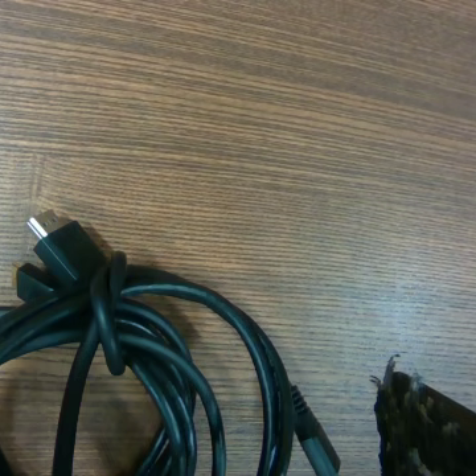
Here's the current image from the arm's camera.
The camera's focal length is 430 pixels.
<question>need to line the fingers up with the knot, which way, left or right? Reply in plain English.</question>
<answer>Easy: left.</answer>
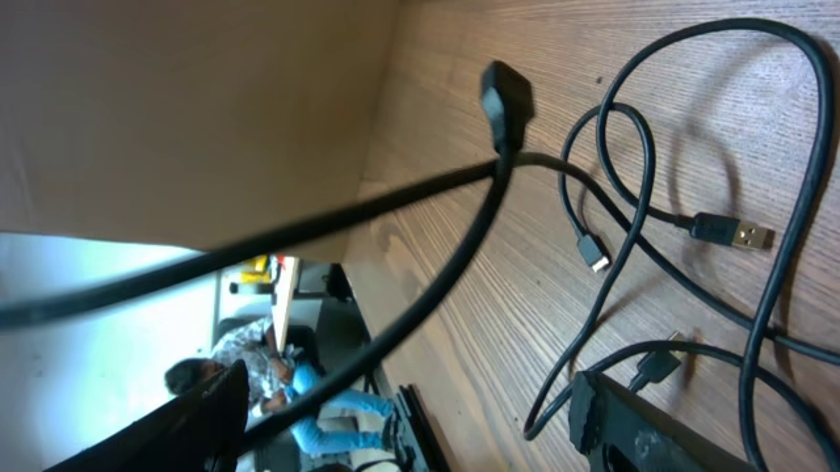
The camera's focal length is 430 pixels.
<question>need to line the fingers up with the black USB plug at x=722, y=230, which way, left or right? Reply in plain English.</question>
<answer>Easy: right.</answer>
